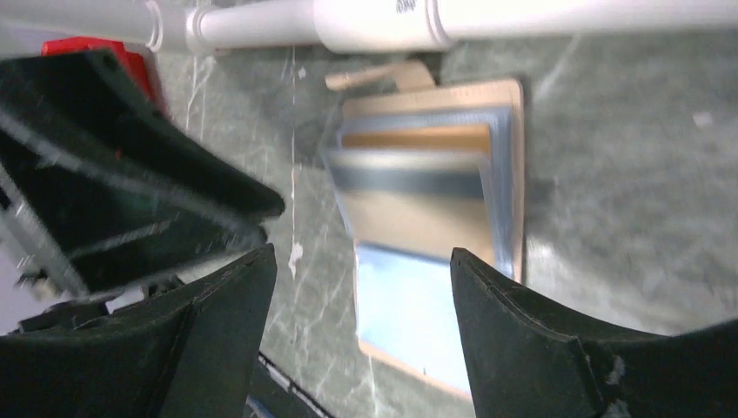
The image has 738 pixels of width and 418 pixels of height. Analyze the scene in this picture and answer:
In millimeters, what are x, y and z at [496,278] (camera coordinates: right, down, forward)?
(34, 20, 106)

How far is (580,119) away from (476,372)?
0.099 metres

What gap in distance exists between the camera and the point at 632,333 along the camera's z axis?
65mm

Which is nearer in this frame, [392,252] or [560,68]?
[560,68]

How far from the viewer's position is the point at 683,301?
0.431 feet

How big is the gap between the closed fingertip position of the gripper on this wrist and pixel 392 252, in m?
0.063

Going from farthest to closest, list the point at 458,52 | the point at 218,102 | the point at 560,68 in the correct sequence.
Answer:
the point at 218,102 → the point at 458,52 → the point at 560,68

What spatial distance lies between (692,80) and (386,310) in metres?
0.169

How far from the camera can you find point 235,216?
0.168m

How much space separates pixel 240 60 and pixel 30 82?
0.153m

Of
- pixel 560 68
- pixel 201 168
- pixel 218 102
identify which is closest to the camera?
pixel 560 68

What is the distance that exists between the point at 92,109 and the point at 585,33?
216 mm

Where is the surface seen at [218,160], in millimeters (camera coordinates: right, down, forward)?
(-83, -24, 197)

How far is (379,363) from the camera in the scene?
9.77 inches

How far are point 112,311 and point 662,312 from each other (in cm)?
49.4

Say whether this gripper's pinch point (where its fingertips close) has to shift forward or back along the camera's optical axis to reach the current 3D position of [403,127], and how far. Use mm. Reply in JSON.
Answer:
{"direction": "forward", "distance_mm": 30}

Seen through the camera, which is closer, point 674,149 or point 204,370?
point 204,370

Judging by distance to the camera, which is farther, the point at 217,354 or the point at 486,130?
the point at 486,130

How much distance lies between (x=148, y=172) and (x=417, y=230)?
0.121m

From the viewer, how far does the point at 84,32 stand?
23.8 cm

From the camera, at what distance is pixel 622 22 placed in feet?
0.367

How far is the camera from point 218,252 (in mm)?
172

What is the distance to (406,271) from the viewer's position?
8.07 inches

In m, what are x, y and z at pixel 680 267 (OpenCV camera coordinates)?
(0.106, 0.021, 0.130)

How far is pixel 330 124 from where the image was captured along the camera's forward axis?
233mm

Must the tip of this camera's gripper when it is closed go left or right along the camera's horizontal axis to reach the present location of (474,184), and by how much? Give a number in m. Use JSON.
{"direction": "right", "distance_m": 0.045}

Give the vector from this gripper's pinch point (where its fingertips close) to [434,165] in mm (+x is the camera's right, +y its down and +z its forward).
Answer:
(30, -36, 7)
